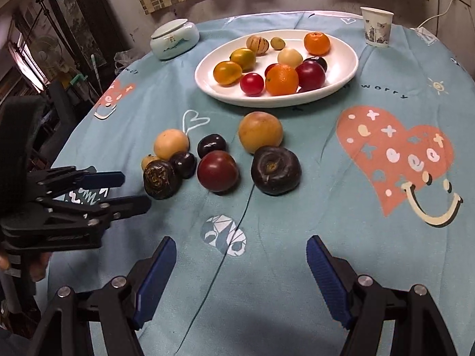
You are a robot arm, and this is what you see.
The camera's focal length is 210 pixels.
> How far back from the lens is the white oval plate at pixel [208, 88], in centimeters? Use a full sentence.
The white oval plate at pixel [208, 88] lies at roughly 26.7 centimeters from the camera.
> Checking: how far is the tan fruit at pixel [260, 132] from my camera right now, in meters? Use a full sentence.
Along the camera's viewing axis, the tan fruit at pixel [260, 132] is 0.193 meters out.
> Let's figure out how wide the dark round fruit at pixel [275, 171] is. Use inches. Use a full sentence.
The real width of the dark round fruit at pixel [275, 171] is roughly 1.8 inches.
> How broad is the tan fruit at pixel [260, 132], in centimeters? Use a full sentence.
Edge to edge, the tan fruit at pixel [260, 132] spans 4.4 centimeters.
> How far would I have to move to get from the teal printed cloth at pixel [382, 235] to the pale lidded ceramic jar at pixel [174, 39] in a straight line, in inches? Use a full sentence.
A string stretched from the teal printed cloth at pixel [382, 235] to the pale lidded ceramic jar at pixel [174, 39] would measure 21.9 inches.
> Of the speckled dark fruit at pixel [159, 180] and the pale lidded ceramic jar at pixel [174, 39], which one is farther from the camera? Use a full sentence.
Ranking the pale lidded ceramic jar at pixel [174, 39] and the speckled dark fruit at pixel [159, 180] by depth, the farther comes out as the pale lidded ceramic jar.
